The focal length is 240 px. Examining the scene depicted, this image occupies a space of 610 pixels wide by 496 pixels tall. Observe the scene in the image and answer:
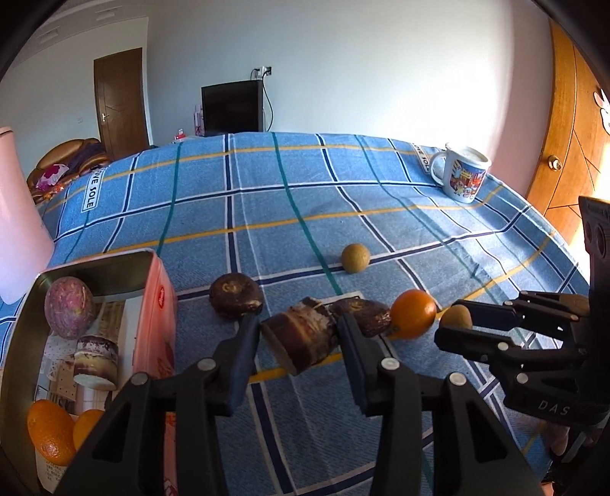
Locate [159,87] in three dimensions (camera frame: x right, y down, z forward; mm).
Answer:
(-2051, -2556, 2259)

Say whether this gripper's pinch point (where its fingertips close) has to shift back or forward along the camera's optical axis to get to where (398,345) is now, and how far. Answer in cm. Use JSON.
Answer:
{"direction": "forward", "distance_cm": 1.9}

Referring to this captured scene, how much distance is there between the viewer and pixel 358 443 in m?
0.098

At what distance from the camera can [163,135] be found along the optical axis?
110.57 inches

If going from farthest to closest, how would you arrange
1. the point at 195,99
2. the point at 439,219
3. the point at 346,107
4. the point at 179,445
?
the point at 195,99 → the point at 346,107 → the point at 439,219 → the point at 179,445

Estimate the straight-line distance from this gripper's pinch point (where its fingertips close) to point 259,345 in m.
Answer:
0.036

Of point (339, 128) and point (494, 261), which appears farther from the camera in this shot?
point (339, 128)

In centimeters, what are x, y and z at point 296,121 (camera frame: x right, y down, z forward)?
(-1.1, -92.6, 135.1)

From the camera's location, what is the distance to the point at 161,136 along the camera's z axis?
286.0 centimetres

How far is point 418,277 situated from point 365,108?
3.961 feet

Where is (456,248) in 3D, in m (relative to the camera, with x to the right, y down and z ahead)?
(0.191, -0.016, 0.235)

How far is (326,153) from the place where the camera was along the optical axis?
0.351 meters

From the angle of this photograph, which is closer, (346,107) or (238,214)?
(238,214)

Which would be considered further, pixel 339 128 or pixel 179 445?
pixel 339 128

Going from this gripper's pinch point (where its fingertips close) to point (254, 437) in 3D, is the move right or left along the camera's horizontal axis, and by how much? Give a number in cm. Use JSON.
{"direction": "left", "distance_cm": 2.4}

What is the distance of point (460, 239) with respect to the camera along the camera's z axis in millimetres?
251

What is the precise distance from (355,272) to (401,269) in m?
0.049

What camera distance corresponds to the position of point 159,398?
6.0cm

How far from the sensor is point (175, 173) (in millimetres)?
287

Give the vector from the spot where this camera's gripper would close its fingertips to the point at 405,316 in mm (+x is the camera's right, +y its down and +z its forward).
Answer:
(71, 2, 9)

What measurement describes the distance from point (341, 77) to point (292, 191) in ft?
3.900

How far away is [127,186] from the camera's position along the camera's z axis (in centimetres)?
26.6

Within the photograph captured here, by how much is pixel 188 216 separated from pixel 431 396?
283 millimetres

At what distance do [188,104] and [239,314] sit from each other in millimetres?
2910

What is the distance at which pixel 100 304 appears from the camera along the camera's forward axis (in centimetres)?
15.0

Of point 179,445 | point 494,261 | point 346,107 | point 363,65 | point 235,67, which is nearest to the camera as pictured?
point 179,445

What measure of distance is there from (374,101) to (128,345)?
1.347 meters
